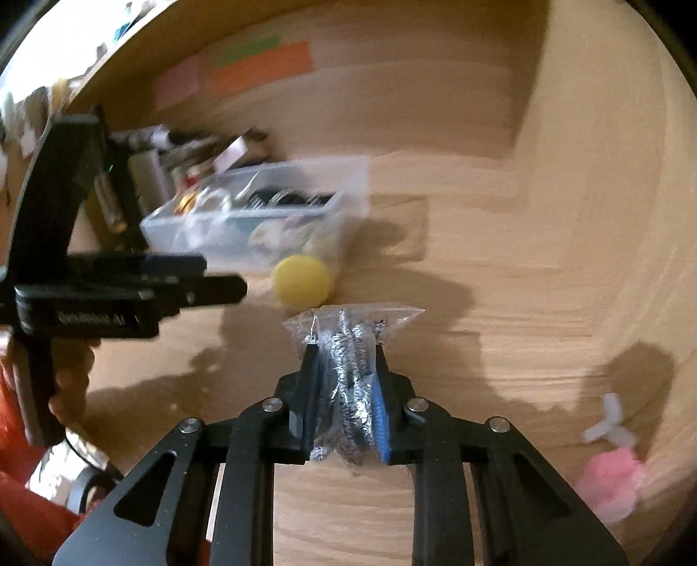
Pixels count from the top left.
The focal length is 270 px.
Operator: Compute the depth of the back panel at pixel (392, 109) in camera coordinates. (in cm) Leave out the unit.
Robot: 35
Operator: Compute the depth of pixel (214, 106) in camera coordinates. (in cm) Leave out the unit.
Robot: 40
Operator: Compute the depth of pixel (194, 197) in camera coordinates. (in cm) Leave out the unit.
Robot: 30
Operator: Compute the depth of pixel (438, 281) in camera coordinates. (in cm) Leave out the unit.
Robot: 23
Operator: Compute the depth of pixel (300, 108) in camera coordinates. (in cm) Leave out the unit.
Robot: 38
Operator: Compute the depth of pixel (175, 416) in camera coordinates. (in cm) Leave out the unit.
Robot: 15
